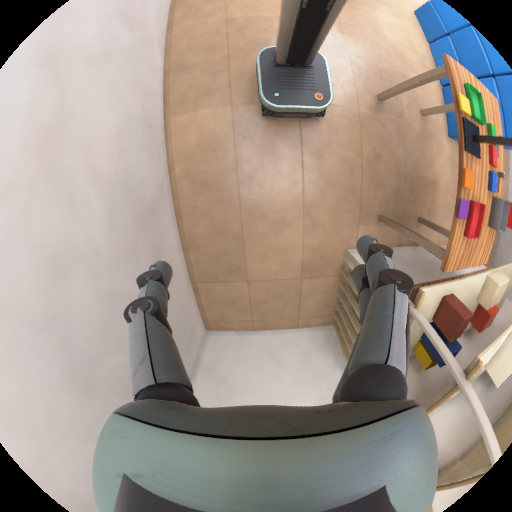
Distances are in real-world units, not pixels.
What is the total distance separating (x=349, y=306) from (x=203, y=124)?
1716 mm

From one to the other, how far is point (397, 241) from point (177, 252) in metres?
1.85

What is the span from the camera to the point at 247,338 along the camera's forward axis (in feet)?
5.68

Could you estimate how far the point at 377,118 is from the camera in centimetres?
95.0

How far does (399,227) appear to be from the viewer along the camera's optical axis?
1.02 meters

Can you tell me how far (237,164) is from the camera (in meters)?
1.18

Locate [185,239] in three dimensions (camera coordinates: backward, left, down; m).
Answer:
(-1.419, 0.551, -0.129)

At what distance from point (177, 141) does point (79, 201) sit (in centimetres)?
87.4

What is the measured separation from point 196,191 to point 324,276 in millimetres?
1209

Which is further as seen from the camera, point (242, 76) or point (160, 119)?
point (160, 119)

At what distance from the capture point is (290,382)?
1259mm

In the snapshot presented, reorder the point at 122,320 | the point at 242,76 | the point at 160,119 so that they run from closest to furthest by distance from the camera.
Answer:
the point at 122,320 < the point at 242,76 < the point at 160,119

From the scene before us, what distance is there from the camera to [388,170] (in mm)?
1118

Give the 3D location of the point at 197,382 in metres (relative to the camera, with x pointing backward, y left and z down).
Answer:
(-1.285, 0.482, 1.043)

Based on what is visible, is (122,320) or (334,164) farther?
(334,164)

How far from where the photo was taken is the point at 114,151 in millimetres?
625

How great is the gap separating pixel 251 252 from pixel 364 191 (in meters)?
0.99

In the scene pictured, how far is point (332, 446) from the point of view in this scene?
17 millimetres

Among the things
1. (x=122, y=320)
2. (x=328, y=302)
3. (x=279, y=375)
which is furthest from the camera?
(x=328, y=302)

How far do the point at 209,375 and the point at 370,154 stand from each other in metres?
2.15

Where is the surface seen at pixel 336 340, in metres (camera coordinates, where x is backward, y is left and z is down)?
(-1.584, -0.765, 0.803)

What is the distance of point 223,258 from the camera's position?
1.48 metres
